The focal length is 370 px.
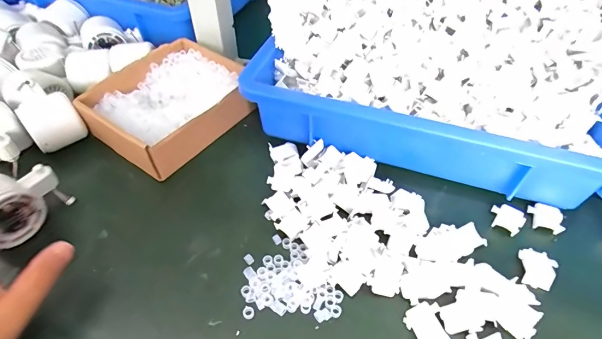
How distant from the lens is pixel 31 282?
27.2 centimetres

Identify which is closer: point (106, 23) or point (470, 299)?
point (470, 299)

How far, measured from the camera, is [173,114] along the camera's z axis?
437 millimetres

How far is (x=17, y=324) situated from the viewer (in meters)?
0.259

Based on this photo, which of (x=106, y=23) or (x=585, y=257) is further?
(x=106, y=23)

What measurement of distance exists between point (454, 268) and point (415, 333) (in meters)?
0.070

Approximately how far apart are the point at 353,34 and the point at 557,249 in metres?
0.297

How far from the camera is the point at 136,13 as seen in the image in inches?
21.22

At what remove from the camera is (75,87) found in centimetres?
45.2

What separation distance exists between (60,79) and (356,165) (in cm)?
38.3

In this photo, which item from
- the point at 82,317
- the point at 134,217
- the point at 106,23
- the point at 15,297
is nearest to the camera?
the point at 15,297

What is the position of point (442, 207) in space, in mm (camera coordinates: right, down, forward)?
(142, 38, 369)

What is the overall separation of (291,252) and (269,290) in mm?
42

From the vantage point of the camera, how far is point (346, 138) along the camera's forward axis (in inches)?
15.41

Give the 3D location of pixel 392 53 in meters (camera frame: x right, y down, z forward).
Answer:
(0.102, -0.129, 0.410)

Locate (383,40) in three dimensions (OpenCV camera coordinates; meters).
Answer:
(0.092, -0.144, 0.410)

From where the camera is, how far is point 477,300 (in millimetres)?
307

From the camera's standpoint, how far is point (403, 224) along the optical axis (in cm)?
34.8

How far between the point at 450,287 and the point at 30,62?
55.7 centimetres

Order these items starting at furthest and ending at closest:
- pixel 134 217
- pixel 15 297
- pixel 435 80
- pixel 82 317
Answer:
pixel 435 80 > pixel 134 217 > pixel 82 317 > pixel 15 297

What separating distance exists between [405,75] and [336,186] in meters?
0.149

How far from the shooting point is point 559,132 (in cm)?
36.5

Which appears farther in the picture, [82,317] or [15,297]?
[82,317]
